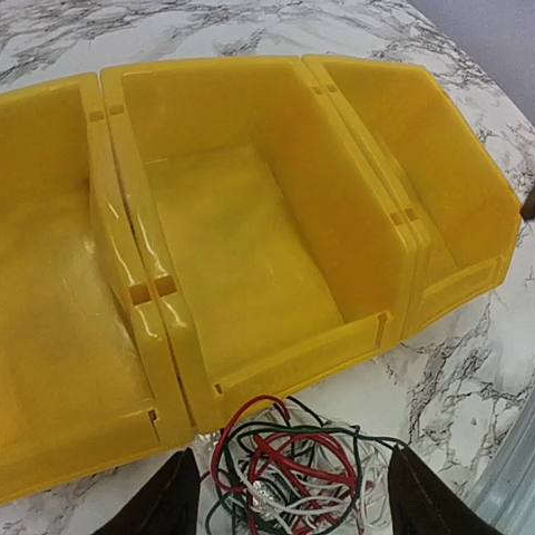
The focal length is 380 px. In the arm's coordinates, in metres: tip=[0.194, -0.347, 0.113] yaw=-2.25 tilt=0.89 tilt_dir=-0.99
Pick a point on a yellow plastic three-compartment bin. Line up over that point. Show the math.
Yellow plastic three-compartment bin: at (284, 214)
Spot straight below the gripper: (233, 452)
Error right in the picture ≈ 0.033 m
Error up in the picture ≈ 0.147 m
Picture right, in the arm's axes = (cos(yaw), sin(yaw)) = (cos(-2.25), sin(-2.25)) = (-0.628, -0.778)
Picture up, in the arm's axes = (-sin(yaw), cos(yaw)) = (0.778, -0.628)
Move = error right × picture right + error up × picture up = 0.033 × (-0.628, -0.778) + 0.147 × (0.778, -0.628) = (0.094, -0.118) m
New position = tip + move = (0.194, -0.347) + (0.094, -0.118) = (0.288, -0.465) m
Length of the move = √(0.094² + (-0.118)²) = 0.151 m
Already lined up (within 0.02 m)? 0.151 ≥ 0.02, so no
